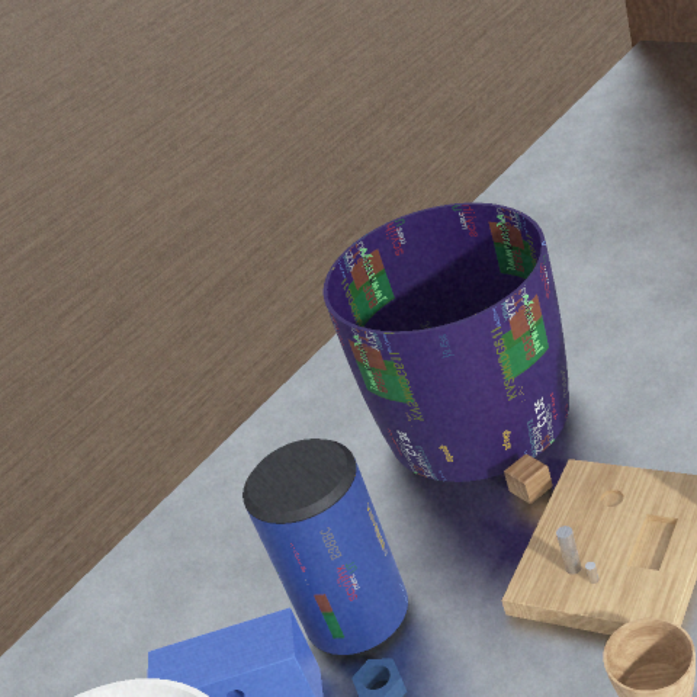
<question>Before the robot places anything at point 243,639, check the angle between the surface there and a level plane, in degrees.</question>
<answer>Around 0 degrees</answer>
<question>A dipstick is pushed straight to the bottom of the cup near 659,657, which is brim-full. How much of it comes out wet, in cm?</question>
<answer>Around 3.1 cm</answer>
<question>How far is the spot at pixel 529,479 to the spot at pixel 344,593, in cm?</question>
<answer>Around 15.2 cm</answer>
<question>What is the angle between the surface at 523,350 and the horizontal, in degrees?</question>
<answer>Around 88 degrees</answer>
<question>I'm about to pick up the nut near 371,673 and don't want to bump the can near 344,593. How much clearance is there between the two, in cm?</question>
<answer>Around 1.5 cm</answer>
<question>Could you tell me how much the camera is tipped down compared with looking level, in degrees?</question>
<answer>Around 34 degrees</answer>
